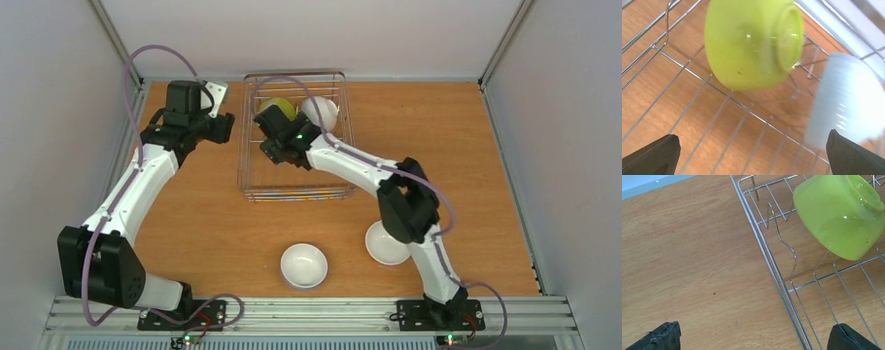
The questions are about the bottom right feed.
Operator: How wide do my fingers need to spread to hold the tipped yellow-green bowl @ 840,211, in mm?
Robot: 99
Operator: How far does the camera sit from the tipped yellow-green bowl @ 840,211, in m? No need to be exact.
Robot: 0.23
